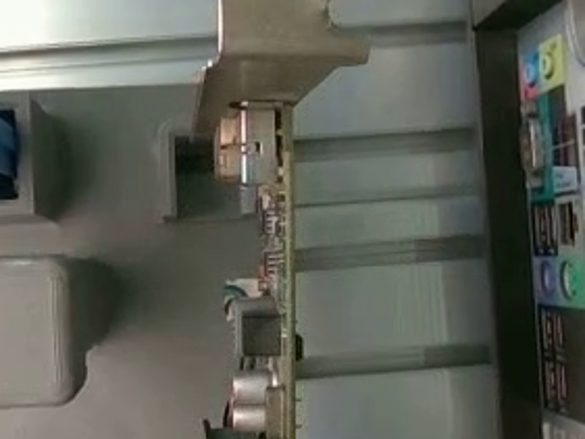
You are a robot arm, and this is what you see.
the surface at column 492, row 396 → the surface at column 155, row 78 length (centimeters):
17.1
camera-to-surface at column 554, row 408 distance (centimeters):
28.3
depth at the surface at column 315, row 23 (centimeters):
13.4
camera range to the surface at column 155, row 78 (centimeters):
30.0
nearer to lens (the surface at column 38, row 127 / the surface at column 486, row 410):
surface at column 38, row 127
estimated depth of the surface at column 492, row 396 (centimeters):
30.8
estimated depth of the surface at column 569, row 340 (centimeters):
27.2
